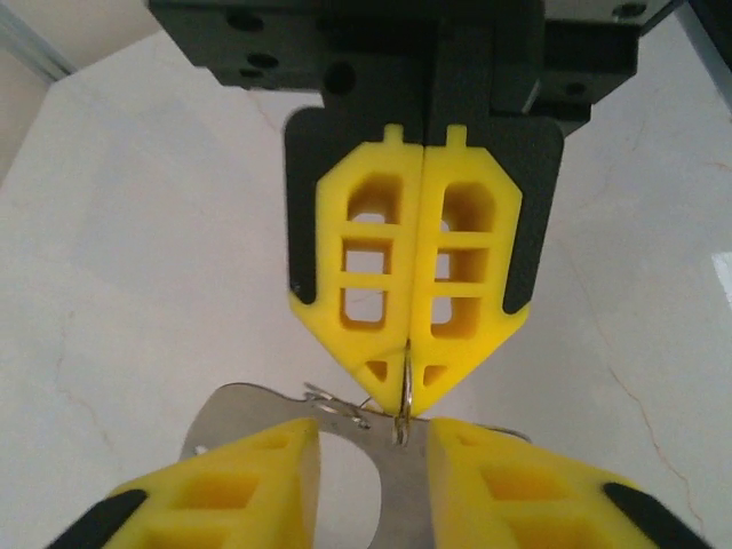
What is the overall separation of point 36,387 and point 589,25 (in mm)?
426

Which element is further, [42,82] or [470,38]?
[42,82]

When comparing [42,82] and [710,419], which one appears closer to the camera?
[710,419]

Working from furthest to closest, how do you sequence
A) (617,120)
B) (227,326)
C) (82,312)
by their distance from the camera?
(82,312) > (227,326) > (617,120)

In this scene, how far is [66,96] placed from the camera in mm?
602

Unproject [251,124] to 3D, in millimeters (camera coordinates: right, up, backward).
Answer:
(-102, 132, -396)

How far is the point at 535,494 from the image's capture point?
71mm

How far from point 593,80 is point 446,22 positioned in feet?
0.152

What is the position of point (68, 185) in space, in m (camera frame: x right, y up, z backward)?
(-0.325, 0.096, -0.485)

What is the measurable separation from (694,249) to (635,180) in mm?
48

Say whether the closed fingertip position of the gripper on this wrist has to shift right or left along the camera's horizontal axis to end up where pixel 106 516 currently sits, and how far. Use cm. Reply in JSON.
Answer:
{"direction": "left", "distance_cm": 3.6}

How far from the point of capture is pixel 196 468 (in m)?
0.071

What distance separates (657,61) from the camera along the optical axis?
0.259m

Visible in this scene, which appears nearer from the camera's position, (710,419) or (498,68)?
(498,68)

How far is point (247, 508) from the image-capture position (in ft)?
0.200

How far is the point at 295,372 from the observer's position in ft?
0.861

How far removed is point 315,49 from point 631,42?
7.1 centimetres

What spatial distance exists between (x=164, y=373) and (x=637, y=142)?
1.059ft

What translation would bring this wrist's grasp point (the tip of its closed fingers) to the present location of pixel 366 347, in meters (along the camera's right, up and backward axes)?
(-0.002, 0.019, -0.004)

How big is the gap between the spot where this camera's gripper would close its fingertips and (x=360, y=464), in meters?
0.142

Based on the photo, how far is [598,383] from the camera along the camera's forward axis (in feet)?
0.648

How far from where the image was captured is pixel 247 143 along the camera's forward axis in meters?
0.385

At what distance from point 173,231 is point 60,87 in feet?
1.435

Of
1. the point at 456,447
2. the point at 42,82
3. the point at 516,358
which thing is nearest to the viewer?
the point at 456,447

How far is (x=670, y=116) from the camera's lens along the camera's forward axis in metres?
0.240

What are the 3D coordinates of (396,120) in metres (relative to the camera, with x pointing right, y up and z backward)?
(0.006, 0.029, -0.085)

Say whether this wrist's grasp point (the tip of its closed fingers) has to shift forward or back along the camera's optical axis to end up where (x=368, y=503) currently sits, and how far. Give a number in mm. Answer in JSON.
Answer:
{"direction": "forward", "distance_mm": 118}
